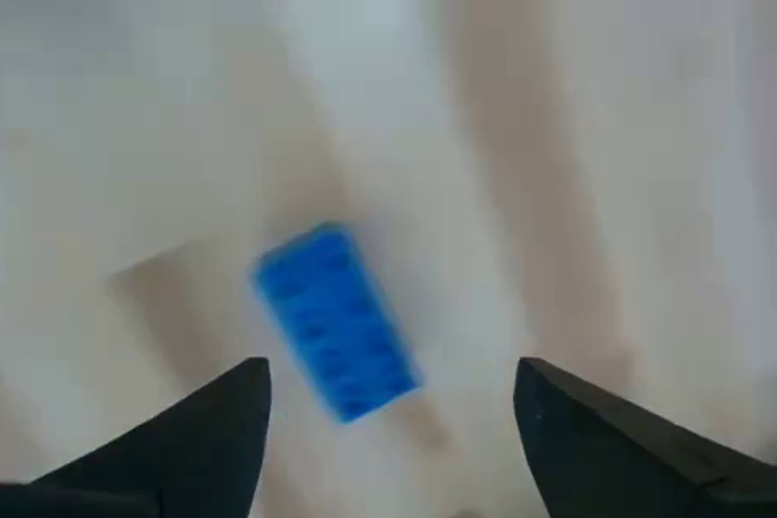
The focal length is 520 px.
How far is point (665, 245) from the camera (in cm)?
21.0
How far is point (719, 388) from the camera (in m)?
0.24
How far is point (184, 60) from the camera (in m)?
0.16
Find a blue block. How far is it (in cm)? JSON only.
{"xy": [337, 324], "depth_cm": 16.9}
